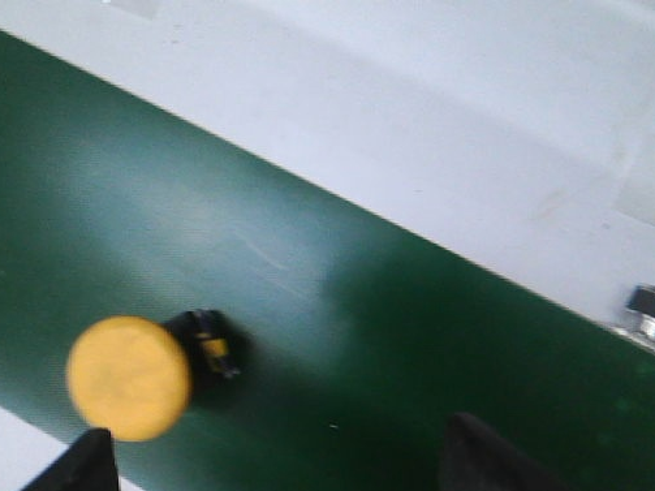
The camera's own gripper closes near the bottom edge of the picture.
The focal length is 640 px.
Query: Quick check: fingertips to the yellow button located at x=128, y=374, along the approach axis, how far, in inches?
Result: 3.1
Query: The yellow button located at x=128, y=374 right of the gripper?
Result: Nope
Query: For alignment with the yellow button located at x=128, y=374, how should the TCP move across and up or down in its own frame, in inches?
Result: left: 1.9 and down: 0.8
